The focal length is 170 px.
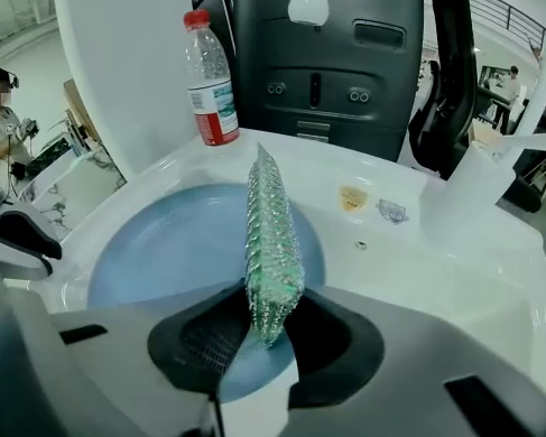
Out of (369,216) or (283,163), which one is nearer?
(369,216)

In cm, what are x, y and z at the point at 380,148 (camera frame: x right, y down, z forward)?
(32.8, -20.3, 43.5)

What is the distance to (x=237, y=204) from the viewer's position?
0.225 m

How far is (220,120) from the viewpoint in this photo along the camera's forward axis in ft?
0.698

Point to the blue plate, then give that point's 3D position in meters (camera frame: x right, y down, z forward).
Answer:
[176, 241], at (-0.127, 0.033, 0.207)

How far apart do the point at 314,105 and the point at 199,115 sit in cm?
34.4

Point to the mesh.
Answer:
(270,245)

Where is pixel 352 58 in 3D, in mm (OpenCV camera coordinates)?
(198, -374, 278)

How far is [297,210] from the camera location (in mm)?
197

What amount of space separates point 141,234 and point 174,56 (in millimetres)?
340

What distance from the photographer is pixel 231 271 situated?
0.186 metres

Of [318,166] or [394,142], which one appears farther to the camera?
[394,142]

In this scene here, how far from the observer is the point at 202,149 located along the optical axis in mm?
292

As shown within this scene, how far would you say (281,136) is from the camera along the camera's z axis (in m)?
0.272

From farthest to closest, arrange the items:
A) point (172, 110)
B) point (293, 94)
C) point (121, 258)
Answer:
point (293, 94)
point (172, 110)
point (121, 258)

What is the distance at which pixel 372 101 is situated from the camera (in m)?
0.341

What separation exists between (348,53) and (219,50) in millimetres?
331

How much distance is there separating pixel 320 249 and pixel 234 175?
0.554 ft

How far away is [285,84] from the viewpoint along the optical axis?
1.262 feet
